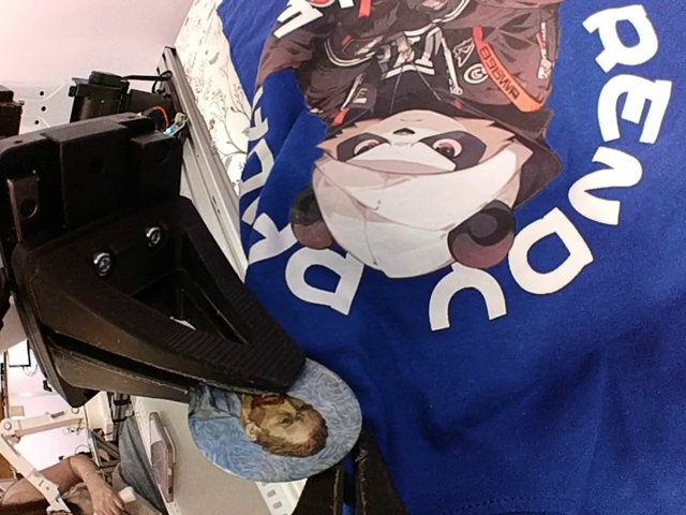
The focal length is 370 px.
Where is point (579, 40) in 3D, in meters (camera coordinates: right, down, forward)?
(0.093, -0.085, 0.107)

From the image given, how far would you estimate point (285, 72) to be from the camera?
186 millimetres

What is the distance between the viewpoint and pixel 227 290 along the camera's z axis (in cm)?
9.5

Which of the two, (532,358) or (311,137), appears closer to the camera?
(532,358)

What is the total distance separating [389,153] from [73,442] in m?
3.660

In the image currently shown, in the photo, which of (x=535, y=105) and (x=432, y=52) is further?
(x=432, y=52)

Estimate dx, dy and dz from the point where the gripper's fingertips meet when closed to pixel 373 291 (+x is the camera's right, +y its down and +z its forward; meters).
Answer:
(0.010, -0.038, 0.050)

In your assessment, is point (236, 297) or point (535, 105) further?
point (535, 105)

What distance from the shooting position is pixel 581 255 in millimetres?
106

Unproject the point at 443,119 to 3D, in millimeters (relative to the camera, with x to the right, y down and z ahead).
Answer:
(42, -58, 146)

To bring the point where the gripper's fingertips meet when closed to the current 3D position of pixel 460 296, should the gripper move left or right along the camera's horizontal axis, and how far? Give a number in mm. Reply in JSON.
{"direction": "right", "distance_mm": 41}

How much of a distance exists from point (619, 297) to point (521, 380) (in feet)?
0.145

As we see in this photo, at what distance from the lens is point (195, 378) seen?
0.244 feet

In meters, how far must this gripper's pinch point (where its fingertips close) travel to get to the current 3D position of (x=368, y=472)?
0.025

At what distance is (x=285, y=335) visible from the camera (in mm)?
90

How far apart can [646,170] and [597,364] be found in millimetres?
68

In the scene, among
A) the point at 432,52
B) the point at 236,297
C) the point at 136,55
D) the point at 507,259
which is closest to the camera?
the point at 236,297

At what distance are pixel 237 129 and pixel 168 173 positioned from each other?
0.672ft

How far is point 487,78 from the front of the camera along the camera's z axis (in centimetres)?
13.8

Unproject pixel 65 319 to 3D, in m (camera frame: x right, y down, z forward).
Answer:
(-0.070, 0.016, 0.072)

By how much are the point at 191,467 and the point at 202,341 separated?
1.368 feet

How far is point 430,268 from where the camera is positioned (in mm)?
136

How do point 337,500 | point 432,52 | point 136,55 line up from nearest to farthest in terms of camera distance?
point 337,500, point 432,52, point 136,55

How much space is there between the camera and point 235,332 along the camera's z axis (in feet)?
0.297

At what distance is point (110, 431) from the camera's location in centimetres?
74.6

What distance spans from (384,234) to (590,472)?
12.2 centimetres

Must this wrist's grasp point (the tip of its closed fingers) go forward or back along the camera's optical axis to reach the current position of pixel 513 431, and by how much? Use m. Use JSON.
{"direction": "forward", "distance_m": 0.019}
